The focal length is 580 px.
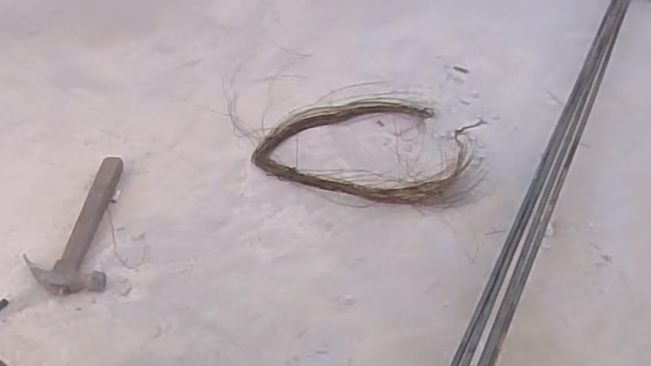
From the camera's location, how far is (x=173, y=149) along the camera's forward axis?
115.6 centimetres

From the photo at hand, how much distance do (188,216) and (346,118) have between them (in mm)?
407

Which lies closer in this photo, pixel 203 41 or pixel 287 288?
pixel 287 288

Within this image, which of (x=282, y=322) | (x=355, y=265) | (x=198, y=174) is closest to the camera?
(x=282, y=322)

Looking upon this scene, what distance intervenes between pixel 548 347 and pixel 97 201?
79.7 centimetres

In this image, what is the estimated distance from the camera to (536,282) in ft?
3.297

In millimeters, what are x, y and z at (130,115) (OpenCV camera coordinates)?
(-417, -144, 1228)

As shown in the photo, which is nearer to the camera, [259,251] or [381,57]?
[259,251]

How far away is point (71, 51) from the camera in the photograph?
56.99 inches

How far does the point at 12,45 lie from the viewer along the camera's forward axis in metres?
1.485

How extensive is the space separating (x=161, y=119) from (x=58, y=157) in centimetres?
22.0

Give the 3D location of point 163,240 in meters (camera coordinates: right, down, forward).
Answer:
(-0.282, 0.101, 1.005)

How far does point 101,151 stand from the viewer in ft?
3.717

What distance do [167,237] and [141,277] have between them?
9.4cm

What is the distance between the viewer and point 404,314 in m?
0.928

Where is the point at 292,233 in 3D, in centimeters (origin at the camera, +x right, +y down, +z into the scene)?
(-6.0, 9.1, 105.2)

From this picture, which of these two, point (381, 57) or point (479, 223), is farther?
point (381, 57)

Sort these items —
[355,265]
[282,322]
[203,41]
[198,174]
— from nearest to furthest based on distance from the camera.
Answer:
[282,322] → [355,265] → [198,174] → [203,41]

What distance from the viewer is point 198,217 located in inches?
41.62

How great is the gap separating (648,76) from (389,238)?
92.2 centimetres

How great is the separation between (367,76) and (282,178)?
27.63 inches

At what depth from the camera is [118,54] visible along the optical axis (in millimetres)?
1475

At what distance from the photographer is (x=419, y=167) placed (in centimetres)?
111.8
